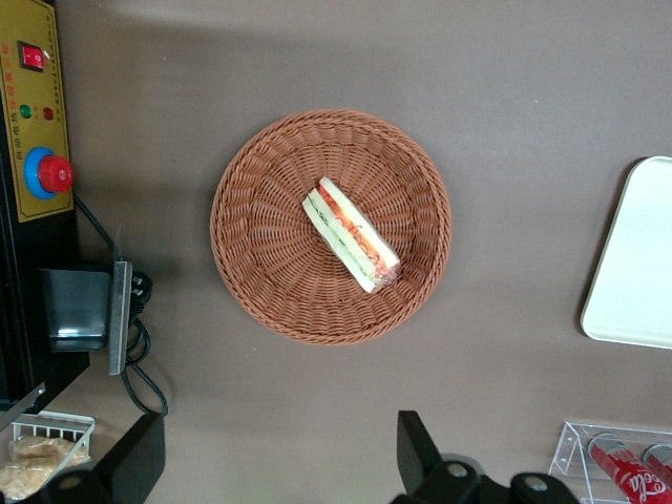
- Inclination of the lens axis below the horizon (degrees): 76 deg
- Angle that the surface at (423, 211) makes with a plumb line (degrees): 28 deg
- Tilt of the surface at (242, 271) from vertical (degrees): 30 deg
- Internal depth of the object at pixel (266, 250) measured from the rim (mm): 45mm
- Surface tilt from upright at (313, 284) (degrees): 89 deg
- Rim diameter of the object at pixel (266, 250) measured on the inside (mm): 273mm
